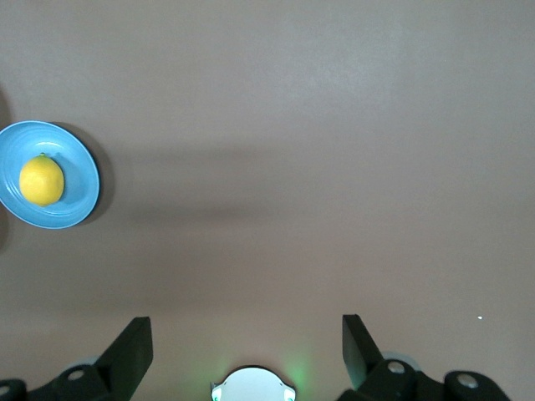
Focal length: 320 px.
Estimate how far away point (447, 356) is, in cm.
69.0
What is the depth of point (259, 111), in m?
0.557
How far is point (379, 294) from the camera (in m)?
0.651
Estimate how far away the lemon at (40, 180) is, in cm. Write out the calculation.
Real span ≈ 7.7 cm
Edges: (30, 160), (52, 202)
Span in pixels = √((52 - 30)² + (202 - 160)²) = 47 px
Depth = focal length · real span / span in pixels = 320 · 7.7 / 47 = 52.4 cm
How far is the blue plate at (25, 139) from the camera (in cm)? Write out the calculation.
Real span ≈ 19.4 cm
Edges: (49, 123), (49, 228)
Span in pixels = 228 - 123 = 105 px
Depth = focal length · real span / span in pixels = 320 · 19.4 / 105 = 59.1 cm
